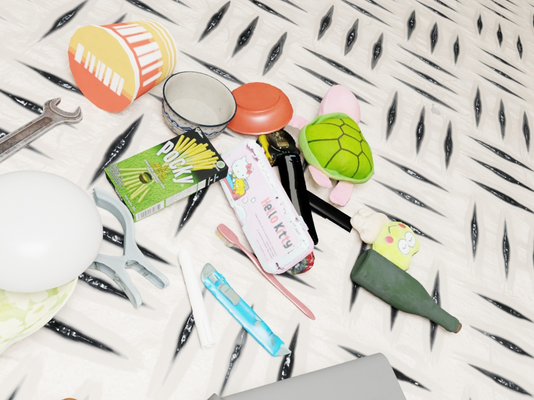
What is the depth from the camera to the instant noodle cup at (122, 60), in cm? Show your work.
Edge pixels: (69, 64), (175, 64)
Actual span parallel to the image plane ≈ 16.1 cm
Apparent span = 175 − 69 = 106 px
Focal length ≈ 510 px
Distance = focal length × actual span / apparent span = 510 × 16.1 / 106 = 77.5 cm
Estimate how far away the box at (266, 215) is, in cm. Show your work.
Edge pixels: (230, 150), (295, 265)
Actual span parallel to the image plane ≈ 18.6 cm
Apparent span = √((295 − 230)² + (265 − 150)²) = 132 px
Distance = focal length × actual span / apparent span = 510 × 18.6 / 132 = 71.9 cm
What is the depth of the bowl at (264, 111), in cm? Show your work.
Edge pixels: (235, 110), (293, 110)
Actual span parallel to the image plane ≈ 9.5 cm
Apparent span = 293 − 235 = 58 px
Distance = focal length × actual span / apparent span = 510 × 9.5 / 58 = 83.5 cm
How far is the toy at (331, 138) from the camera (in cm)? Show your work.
Edge pixels: (327, 91), (366, 182)
Actual span parallel to the image plane ≈ 16.6 cm
Apparent span = √((366 − 327)² + (182 − 91)²) = 99 px
Distance = focal length × actual span / apparent span = 510 × 16.6 / 99 = 85.5 cm
